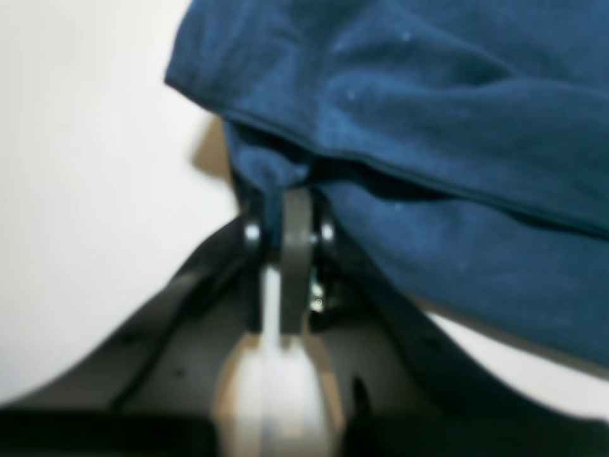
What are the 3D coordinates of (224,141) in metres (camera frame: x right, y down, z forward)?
(-0.029, -0.031, 0.122)

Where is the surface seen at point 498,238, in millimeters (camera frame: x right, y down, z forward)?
(60, 3, 111)

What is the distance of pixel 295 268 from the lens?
0.311 ft

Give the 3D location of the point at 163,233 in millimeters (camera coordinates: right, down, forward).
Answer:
(-51, 2, 121)

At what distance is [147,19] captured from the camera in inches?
4.97

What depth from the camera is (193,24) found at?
0.096 meters

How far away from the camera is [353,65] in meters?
0.112

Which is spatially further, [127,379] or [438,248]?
[438,248]

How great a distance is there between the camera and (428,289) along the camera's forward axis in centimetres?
11.0

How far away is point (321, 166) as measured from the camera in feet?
0.370

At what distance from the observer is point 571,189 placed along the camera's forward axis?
0.359 feet

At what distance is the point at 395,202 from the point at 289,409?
0.256 feet

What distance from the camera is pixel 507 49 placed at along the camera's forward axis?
0.376 ft

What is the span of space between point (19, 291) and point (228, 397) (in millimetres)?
90

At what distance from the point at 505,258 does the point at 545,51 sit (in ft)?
0.220

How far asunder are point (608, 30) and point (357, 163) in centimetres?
8.8

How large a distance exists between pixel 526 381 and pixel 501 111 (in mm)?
86

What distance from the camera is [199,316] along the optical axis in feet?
0.230

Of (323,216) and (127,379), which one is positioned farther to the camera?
(323,216)

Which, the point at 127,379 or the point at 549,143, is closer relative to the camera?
the point at 127,379
